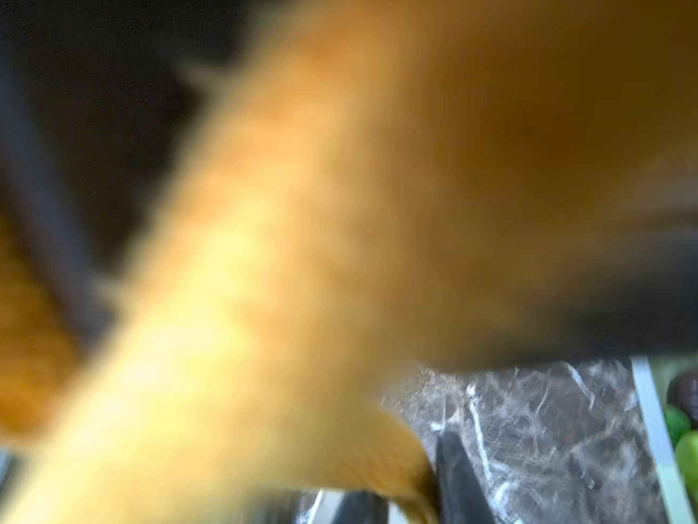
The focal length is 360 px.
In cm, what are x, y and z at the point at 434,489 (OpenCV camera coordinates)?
(1.9, 4.6, 7.7)

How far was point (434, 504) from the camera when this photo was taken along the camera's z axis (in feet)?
0.251

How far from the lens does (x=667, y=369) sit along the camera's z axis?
11.05 inches

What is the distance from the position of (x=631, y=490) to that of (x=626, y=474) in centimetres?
1.2

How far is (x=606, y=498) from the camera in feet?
0.876

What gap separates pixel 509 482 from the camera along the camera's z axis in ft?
1.049

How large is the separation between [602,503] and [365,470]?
320 millimetres

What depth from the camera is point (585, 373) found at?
0.346 m

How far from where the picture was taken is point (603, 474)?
27.9 cm

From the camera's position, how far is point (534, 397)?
1.185 ft

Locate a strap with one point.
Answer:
(232,291)

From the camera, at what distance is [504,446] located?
345mm

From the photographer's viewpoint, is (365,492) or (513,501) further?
(513,501)

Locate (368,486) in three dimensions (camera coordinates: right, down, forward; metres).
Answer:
(0.004, 0.039, 0.070)

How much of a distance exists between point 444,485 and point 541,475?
0.314m

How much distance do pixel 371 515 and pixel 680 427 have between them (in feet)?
0.971
